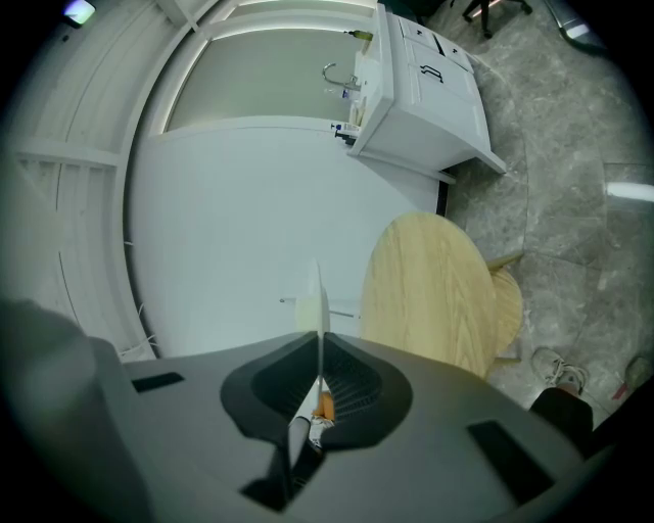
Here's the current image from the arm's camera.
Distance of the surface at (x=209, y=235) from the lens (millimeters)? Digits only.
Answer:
898
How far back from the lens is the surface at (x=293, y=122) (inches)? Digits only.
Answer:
30.5
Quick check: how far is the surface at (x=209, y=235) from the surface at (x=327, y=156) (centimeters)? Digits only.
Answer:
92.3
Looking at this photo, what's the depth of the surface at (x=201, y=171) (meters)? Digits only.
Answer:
0.797
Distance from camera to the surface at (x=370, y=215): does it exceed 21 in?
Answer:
yep
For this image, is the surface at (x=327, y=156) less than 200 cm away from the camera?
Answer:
yep
